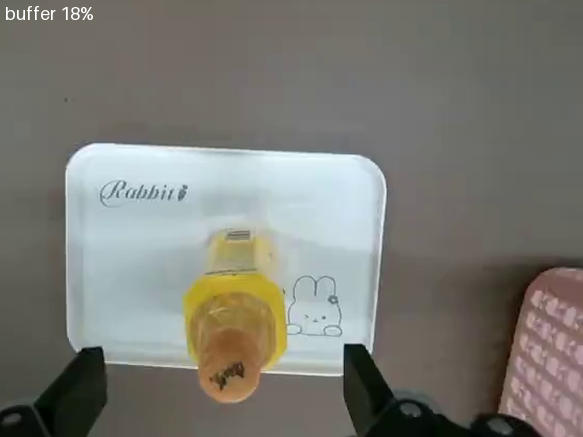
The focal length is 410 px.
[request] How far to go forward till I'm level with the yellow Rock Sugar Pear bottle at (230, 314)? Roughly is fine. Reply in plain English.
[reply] The along-axis distance from the fingertips to the yellow Rock Sugar Pear bottle at (230, 314) works out to 56 mm.
